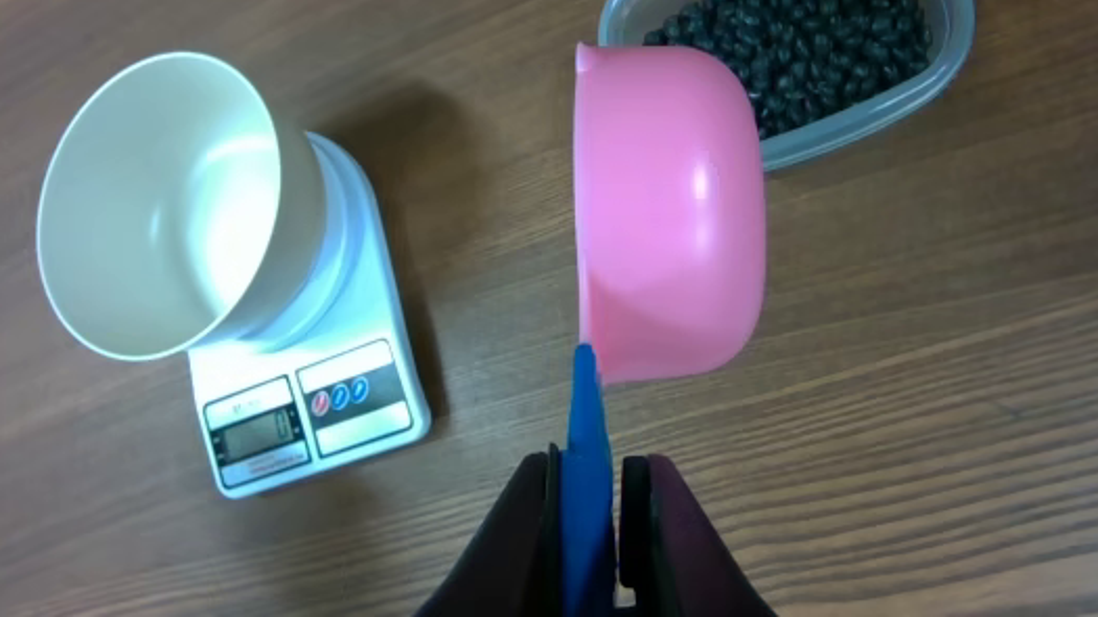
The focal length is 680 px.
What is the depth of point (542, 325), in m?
0.395
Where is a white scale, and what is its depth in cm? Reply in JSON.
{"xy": [308, 394], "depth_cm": 40.8}
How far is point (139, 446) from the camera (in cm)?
46.4
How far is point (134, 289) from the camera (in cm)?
40.3
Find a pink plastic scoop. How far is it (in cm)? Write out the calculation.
Pixel: (672, 206)
Opposite edges: (665, 48), (674, 375)
Apparent size = √((674 - 665)² + (375 - 48)²) = 327 px
Real size ≈ 5.9 cm
Distance from the camera = focal length × real size / apparent size = 680 × 5.9 / 327 = 12.3 cm
